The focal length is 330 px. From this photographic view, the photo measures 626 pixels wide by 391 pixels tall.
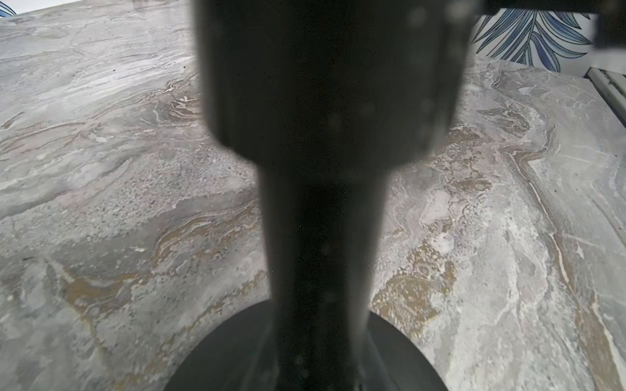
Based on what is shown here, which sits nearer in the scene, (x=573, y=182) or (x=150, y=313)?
(x=150, y=313)

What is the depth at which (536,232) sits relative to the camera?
0.216 m

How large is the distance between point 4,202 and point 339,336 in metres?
0.217

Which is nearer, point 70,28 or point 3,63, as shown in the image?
point 3,63

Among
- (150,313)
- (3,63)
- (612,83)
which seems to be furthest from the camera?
(612,83)

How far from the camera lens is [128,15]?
16.84 inches

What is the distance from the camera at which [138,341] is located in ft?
0.480

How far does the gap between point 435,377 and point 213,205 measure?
0.141 meters

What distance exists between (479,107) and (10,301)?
0.379 metres

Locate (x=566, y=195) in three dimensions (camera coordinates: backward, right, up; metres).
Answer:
(-0.248, 0.192, 0.001)

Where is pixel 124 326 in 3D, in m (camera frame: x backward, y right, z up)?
(-0.150, -0.080, -0.051)

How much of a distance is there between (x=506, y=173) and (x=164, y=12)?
470 millimetres

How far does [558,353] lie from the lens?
16.2cm

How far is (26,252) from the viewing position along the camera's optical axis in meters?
0.169

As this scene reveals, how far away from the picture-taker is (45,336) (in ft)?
0.472

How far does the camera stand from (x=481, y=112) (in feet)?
1.075

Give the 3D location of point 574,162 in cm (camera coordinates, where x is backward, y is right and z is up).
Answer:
(-28.0, 22.5, 2.7)

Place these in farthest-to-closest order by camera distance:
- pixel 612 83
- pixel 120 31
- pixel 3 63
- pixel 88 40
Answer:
pixel 612 83, pixel 120 31, pixel 88 40, pixel 3 63

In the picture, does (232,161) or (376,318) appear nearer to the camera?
(376,318)

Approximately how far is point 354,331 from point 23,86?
13.54 inches

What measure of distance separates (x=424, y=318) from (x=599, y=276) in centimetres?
11.8

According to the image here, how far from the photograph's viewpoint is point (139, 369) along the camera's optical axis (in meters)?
0.140

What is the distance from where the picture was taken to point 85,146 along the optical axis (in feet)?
0.749
